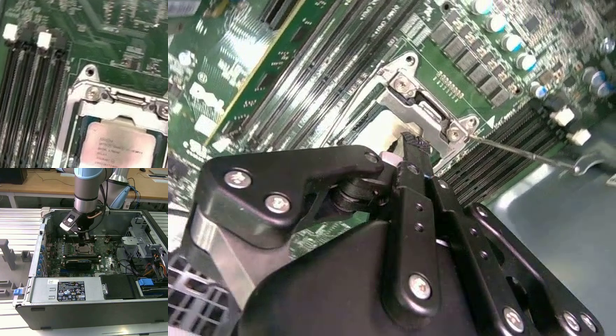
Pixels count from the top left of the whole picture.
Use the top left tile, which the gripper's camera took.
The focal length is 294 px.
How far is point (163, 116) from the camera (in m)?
0.180
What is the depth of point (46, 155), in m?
0.187
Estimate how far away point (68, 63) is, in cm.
18.6
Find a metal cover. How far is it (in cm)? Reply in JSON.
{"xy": [122, 103], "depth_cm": 18.0}
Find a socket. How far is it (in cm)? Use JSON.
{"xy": [72, 137], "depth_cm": 18.4}
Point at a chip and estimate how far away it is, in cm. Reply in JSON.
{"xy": [115, 146], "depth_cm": 17.9}
